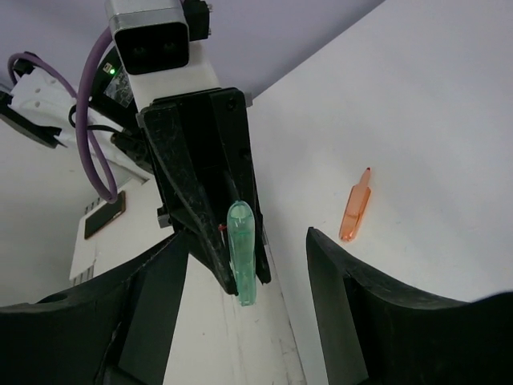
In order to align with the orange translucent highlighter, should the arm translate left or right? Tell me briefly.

Right, that's it.

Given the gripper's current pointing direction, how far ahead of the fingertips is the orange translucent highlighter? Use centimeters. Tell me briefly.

Approximately 21.1 centimeters.

